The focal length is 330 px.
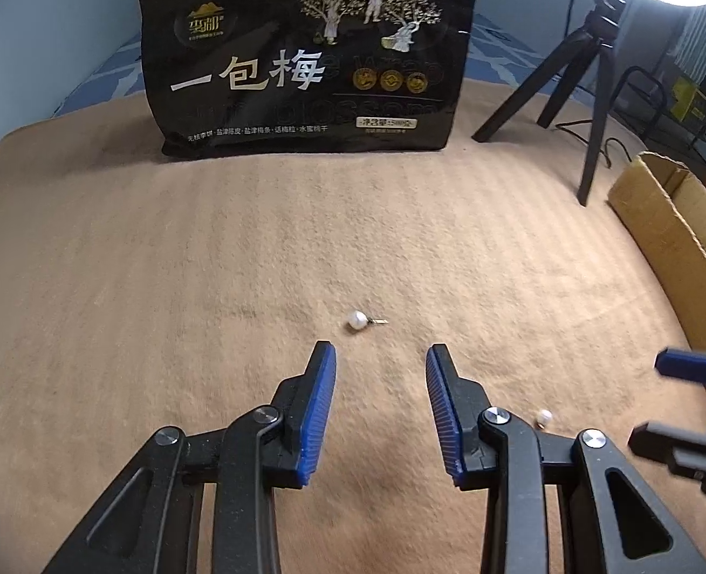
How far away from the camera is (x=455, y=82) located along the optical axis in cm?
21.0

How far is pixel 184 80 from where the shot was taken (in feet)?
0.577

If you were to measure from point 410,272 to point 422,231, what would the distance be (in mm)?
34

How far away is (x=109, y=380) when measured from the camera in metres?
0.134

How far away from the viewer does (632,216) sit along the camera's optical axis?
0.227m

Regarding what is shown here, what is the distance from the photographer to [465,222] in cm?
21.3

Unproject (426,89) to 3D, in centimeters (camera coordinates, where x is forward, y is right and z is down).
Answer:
(21.2, 5.3, -14.7)

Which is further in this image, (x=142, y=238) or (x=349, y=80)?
(x=349, y=80)

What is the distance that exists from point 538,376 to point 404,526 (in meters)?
0.107

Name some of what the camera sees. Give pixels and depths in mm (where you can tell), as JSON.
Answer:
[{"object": "ring-light tripod", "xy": [602, 100]}, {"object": "black snack bag", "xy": [307, 57], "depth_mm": 189}, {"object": "box", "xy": [695, 262]}]

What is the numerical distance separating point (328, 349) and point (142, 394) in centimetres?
10.3

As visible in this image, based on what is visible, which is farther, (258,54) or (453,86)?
(453,86)

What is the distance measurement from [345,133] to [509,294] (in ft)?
0.535

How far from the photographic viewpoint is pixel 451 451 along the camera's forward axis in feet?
0.246

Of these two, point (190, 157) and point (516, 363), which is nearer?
point (516, 363)

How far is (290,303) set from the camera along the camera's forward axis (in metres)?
0.171

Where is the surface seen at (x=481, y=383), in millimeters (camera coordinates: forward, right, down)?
(157, 65, 50)

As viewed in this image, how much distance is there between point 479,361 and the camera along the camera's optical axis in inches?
6.41
